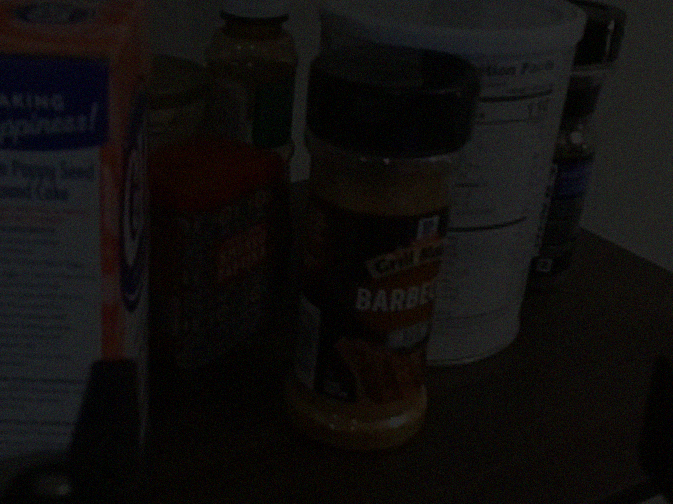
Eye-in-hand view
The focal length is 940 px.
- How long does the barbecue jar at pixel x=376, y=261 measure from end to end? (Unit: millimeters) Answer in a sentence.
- I'd guess 144 mm.
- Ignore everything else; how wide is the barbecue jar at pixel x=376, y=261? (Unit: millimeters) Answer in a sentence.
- I'd say 47 mm.
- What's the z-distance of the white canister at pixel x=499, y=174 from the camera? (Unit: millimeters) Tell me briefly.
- Roughly 357 mm.
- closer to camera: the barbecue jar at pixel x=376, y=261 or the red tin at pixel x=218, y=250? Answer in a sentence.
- The nearer one is the barbecue jar.
